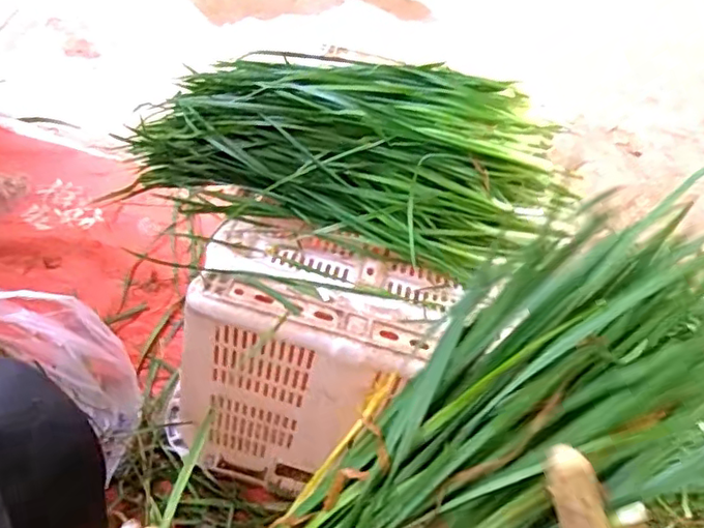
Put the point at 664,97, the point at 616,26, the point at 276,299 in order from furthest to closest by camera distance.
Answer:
the point at 616,26 → the point at 664,97 → the point at 276,299

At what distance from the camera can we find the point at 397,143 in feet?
2.397

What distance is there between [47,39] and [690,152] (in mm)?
1498

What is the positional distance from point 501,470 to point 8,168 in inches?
40.39

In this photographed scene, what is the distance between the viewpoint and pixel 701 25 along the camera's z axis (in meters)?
1.888

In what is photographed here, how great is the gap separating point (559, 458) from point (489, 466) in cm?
4.7

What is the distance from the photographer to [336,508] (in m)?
0.383

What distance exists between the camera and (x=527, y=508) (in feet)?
1.197

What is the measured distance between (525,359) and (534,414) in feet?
0.106

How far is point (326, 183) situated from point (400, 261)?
127mm

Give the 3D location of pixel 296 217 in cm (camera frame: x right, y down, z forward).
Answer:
(-6.7, -5.5, 73.6)

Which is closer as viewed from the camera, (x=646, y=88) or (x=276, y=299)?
(x=276, y=299)

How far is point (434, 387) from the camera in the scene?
39.4 centimetres

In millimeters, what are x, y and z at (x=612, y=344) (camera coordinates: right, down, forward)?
(156, 48, 384)

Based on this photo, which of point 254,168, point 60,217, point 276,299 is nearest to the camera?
point 276,299

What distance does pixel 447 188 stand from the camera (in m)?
0.734

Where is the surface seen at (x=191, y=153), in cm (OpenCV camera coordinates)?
(-20.1, -13.8, 75.8)

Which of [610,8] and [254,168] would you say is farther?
[610,8]

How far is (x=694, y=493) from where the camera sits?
861 millimetres

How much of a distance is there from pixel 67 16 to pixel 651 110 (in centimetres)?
142.7

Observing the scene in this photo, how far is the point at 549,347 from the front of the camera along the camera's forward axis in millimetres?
373

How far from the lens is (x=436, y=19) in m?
1.746

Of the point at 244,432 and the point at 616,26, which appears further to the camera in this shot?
the point at 616,26
